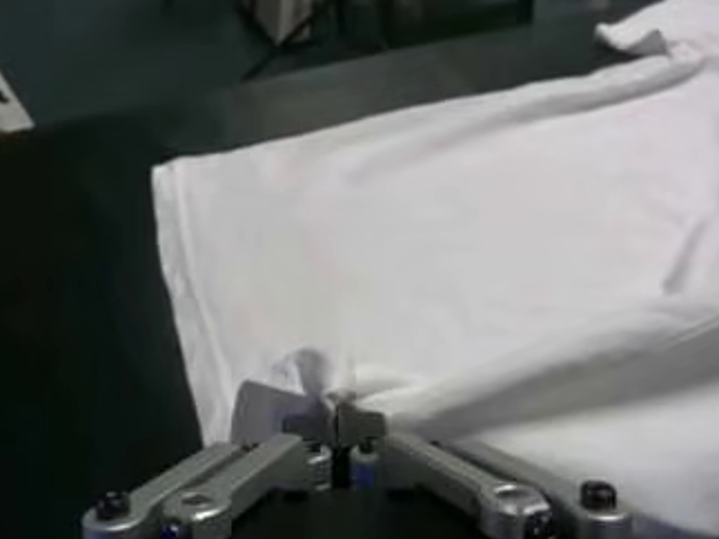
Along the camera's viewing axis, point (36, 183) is 463mm out.
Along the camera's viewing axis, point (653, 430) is 282mm out.
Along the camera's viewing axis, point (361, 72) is 544mm out.
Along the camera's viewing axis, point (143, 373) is 332mm out.
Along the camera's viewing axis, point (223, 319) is 350mm out.
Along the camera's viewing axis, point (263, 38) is 2713mm out.
